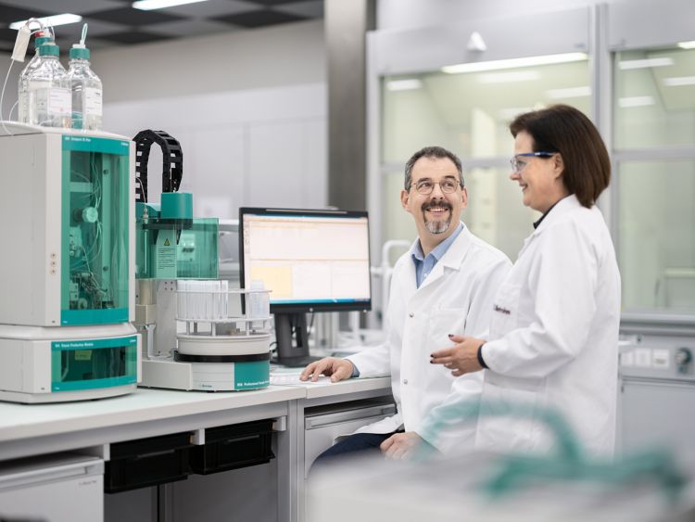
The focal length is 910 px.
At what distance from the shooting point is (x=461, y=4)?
4.95m

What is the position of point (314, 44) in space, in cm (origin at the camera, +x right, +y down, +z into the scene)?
(-25, -163, 686)

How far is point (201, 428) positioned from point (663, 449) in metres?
1.45

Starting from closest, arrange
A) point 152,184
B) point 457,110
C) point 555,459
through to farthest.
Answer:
point 555,459, point 152,184, point 457,110

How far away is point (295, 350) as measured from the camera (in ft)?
9.32

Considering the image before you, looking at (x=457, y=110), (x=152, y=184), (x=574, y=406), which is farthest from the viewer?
(x=457, y=110)

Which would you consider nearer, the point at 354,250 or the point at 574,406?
the point at 574,406

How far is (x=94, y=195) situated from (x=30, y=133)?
0.19 m

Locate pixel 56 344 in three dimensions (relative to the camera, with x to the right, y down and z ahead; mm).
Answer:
(-636, 183, 1988)

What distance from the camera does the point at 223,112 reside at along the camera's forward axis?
21.9 feet

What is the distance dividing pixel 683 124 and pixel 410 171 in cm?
210

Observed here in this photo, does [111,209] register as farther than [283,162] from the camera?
No

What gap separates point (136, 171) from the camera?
2457 millimetres

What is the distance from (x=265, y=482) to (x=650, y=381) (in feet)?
7.57

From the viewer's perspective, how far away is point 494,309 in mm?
2082

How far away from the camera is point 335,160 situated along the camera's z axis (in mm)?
5297

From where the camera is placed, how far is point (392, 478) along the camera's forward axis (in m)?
0.91

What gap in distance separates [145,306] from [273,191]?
4330 mm

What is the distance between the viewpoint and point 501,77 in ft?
15.5

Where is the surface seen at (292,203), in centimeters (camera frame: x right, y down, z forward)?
(-40, -41, 652)

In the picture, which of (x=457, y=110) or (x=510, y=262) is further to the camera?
(x=457, y=110)

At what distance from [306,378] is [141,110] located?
502cm

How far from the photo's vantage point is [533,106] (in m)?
4.64
